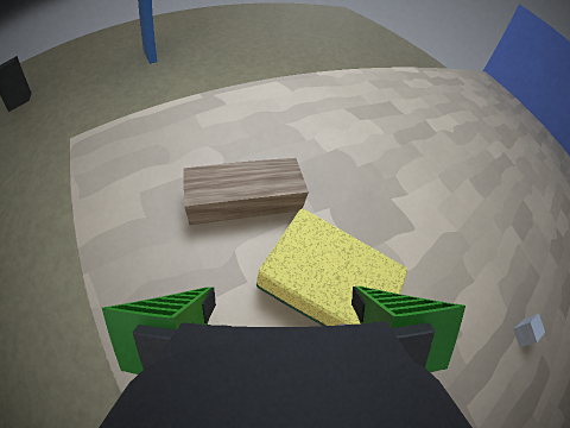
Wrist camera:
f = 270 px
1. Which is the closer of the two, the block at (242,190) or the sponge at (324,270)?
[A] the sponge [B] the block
A
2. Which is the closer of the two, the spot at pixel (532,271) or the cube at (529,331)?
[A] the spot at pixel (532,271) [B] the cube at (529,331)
B
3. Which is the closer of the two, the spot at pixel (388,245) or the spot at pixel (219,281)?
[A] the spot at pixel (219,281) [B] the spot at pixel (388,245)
A
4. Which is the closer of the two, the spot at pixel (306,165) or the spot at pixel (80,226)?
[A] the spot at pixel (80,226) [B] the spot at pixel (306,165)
A
